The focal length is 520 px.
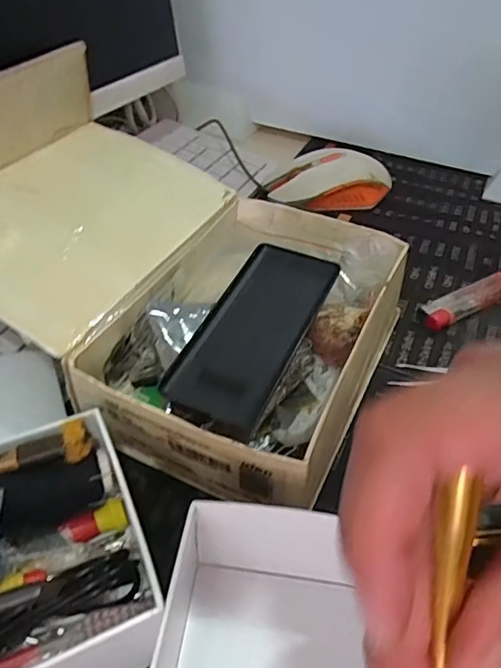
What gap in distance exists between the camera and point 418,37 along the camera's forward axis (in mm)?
439

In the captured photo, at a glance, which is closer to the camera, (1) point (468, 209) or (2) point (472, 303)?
(2) point (472, 303)

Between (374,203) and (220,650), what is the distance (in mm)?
385

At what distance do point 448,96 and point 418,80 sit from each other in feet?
0.120

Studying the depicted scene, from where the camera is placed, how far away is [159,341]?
28.7 centimetres

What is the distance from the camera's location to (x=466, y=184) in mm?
522

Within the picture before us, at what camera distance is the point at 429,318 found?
1.186 ft

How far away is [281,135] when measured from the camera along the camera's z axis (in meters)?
0.585

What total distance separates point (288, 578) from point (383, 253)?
0.216 m

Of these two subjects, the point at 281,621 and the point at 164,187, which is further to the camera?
the point at 164,187

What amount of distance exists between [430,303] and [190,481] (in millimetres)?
208

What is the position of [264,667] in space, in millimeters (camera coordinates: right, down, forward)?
(6, 135, 211)

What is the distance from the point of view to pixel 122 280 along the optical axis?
0.298 metres

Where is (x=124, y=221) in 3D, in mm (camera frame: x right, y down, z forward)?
(-78, -70, 323)

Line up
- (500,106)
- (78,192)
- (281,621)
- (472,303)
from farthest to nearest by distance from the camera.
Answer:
(500,106)
(472,303)
(78,192)
(281,621)

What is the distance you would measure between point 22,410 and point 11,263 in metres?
0.080

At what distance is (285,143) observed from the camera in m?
0.583

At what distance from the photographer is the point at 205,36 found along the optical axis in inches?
21.78

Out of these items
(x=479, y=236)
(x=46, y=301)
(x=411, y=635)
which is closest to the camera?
(x=411, y=635)

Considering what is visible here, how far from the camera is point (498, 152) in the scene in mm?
589

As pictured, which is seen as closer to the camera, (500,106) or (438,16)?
(438,16)

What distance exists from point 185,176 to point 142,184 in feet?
0.111

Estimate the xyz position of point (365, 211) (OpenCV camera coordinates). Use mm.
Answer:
(105, -112, 478)
